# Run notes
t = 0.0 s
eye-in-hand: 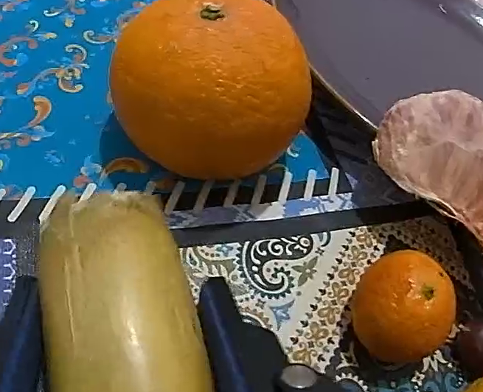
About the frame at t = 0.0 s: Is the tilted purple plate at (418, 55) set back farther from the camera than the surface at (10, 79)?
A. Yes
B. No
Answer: A
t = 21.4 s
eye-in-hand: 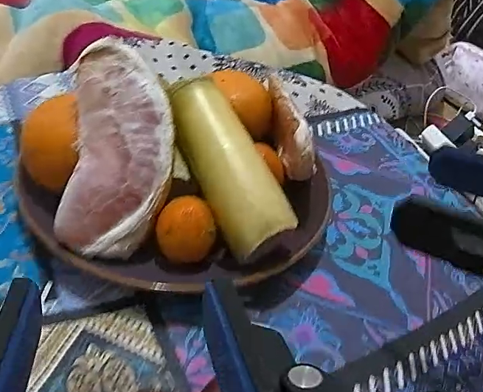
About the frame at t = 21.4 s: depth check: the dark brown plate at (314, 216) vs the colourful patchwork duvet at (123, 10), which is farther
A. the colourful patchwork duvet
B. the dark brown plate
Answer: A
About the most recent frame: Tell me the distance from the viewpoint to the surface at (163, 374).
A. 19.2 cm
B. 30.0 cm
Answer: A
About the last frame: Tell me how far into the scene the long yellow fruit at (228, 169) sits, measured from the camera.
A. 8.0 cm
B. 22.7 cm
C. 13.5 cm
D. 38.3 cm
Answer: B
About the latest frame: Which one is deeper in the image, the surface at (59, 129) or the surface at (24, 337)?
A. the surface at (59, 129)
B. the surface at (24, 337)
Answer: A
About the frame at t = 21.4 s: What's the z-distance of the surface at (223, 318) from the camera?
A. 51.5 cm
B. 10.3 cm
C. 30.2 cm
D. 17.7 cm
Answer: B
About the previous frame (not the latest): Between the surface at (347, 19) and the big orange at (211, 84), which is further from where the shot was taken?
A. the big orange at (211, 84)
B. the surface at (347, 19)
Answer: B
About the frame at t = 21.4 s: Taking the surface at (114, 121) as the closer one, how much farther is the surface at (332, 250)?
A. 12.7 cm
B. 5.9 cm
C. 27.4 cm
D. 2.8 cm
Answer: B
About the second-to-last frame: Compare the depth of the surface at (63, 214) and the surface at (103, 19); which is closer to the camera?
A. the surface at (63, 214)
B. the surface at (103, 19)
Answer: A
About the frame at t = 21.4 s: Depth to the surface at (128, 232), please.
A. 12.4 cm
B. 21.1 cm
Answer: B
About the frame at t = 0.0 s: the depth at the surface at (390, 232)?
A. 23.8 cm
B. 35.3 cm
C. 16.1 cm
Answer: C
